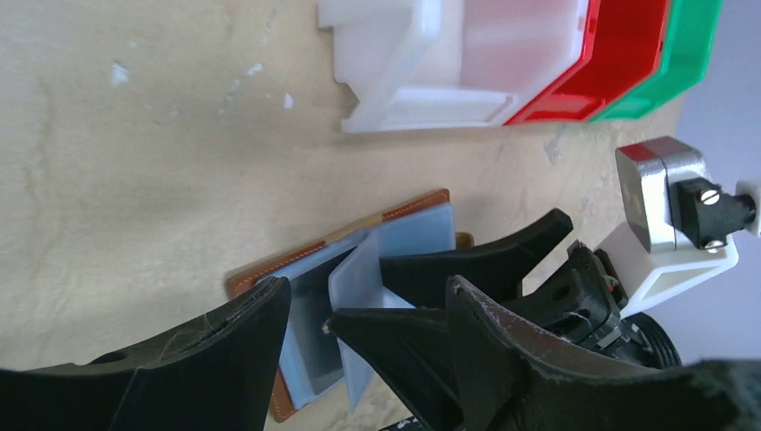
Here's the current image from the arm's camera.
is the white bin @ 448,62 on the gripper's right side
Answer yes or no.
Yes
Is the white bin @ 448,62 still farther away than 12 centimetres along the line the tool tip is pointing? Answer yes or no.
Yes
